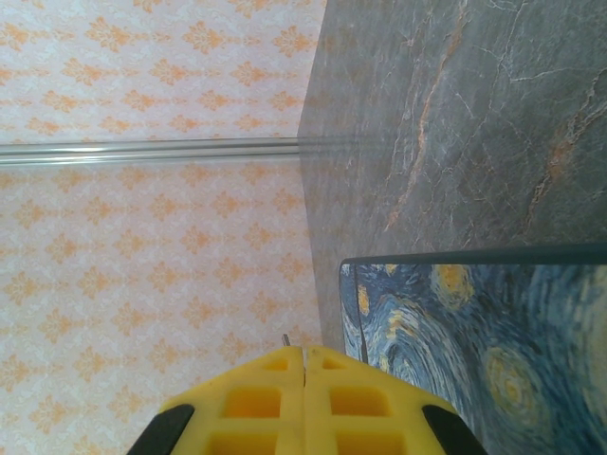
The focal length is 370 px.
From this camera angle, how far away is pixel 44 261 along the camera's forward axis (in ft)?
2.243

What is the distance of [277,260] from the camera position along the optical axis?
2.452 feet

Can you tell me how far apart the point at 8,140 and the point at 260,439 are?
866mm

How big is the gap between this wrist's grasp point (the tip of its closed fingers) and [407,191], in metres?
0.206

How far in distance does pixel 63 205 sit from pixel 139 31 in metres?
0.403

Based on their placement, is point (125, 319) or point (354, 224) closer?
point (354, 224)

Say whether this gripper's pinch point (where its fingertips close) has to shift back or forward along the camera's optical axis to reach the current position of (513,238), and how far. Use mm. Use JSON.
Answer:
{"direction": "forward", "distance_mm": 77}

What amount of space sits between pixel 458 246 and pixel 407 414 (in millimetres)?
170

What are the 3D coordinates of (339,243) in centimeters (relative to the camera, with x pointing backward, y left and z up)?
(-48.2, -4.1, -2.4)

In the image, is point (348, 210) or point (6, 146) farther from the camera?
point (6, 146)

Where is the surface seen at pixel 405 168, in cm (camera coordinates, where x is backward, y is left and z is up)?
(-27.7, -7.3, 4.2)

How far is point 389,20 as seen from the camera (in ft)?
0.939

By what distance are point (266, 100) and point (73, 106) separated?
0.326 m

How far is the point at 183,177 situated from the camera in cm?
76.9

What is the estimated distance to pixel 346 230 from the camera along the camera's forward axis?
443 millimetres

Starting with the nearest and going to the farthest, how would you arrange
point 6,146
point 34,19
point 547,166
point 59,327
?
point 547,166 → point 34,19 → point 59,327 → point 6,146

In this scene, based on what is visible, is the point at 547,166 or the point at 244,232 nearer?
the point at 547,166

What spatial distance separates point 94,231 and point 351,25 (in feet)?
1.995

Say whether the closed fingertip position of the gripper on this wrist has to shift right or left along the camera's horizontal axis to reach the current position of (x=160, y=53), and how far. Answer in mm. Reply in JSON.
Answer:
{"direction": "left", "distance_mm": 213}

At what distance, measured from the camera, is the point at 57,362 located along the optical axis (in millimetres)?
640

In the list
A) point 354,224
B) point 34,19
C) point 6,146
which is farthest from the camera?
point 6,146

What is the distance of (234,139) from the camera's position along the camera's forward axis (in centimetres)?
77.6

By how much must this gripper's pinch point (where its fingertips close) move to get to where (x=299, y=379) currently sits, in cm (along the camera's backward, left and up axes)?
(2.0, 0.2, 0.4)

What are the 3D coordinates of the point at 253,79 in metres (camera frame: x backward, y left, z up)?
(-0.607, 0.088, 0.239)

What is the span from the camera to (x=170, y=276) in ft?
2.325

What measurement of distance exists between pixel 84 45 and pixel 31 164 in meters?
0.346

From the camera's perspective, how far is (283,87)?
63.5 cm
